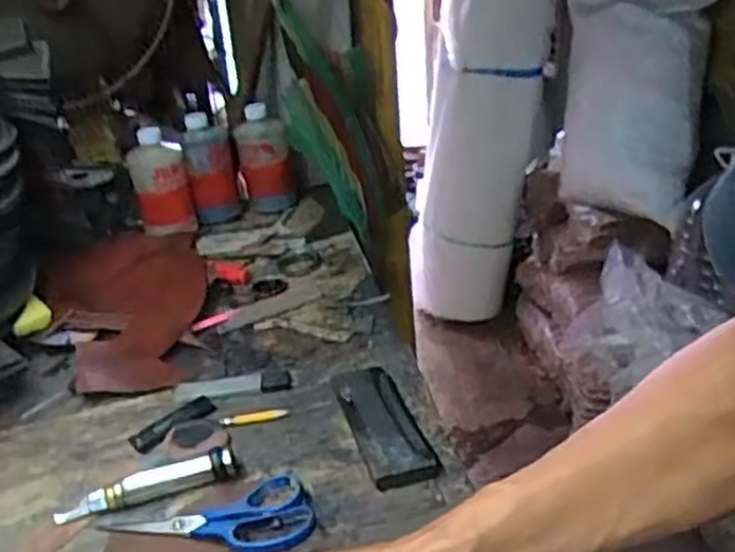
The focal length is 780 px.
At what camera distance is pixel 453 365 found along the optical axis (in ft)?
7.078

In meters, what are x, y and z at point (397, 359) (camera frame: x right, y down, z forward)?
(0.030, 0.083, 0.782)

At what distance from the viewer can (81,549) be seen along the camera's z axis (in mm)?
609

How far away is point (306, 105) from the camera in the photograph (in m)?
1.074

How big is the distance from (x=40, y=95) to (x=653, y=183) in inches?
59.14

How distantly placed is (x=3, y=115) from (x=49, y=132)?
2.41 inches

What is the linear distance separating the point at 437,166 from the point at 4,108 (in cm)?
148.7

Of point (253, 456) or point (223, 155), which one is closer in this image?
point (253, 456)

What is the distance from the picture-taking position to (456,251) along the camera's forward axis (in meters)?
2.184

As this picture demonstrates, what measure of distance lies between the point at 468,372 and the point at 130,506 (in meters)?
1.535

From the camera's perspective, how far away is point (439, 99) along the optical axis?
1.950m

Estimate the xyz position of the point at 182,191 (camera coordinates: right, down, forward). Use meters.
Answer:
(-0.254, -0.115, 1.069)

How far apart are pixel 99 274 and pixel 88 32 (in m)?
0.401

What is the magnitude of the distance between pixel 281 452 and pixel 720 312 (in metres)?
1.270

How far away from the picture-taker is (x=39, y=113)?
861 millimetres

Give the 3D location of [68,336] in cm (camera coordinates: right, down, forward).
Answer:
(-33.6, 6.8, 87.7)

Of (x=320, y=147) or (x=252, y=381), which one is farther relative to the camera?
(x=320, y=147)

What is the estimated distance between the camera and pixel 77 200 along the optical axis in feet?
3.394

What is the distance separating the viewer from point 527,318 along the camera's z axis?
6.740 feet

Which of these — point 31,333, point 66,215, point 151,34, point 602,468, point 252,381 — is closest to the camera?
point 602,468

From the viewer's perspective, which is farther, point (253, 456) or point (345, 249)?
point (345, 249)

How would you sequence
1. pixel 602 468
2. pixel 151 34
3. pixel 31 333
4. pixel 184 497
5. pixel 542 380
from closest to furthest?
1. pixel 602 468
2. pixel 184 497
3. pixel 31 333
4. pixel 151 34
5. pixel 542 380

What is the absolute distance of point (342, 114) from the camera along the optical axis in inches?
46.27
